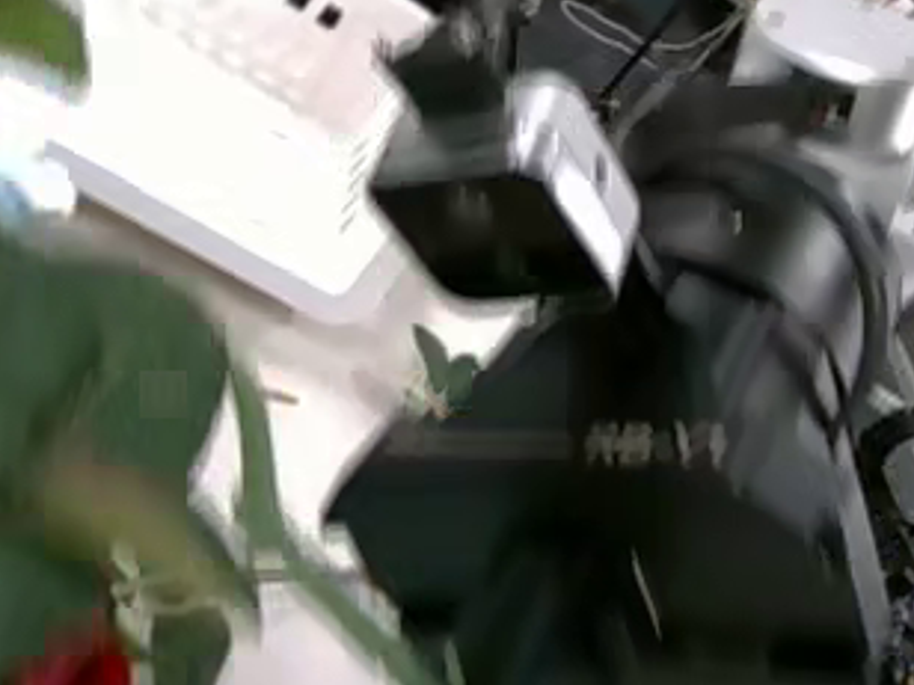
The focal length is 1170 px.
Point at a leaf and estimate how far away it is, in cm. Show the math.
Position in the image: (188, 665)
Endpoints: (155, 680), (218, 680)
Span in the image = 218 - 155 = 63 px
True span ≈ 2.4 cm
Distance = focal length · true span / span in the image = 1170 · 2.4 / 63 = 44.6 cm
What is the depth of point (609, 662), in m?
0.233
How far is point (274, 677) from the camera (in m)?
0.488
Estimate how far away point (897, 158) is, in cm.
35.3
